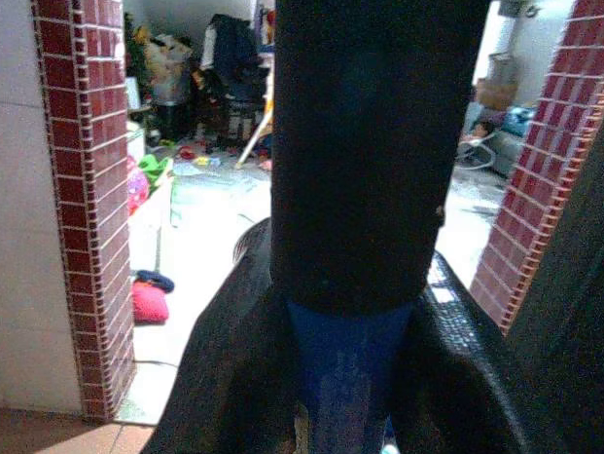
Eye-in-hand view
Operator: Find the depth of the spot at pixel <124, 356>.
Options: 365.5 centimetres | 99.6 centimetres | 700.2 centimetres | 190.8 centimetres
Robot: 99.6 centimetres
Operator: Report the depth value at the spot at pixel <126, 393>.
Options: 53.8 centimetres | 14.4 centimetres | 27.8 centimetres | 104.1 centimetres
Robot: 104.1 centimetres
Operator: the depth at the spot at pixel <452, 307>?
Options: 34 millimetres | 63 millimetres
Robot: 63 millimetres
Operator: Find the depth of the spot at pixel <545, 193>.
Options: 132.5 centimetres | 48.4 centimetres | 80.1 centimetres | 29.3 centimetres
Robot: 80.1 centimetres
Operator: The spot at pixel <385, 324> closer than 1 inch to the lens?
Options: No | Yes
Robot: No
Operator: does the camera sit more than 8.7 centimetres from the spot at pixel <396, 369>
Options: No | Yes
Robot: No
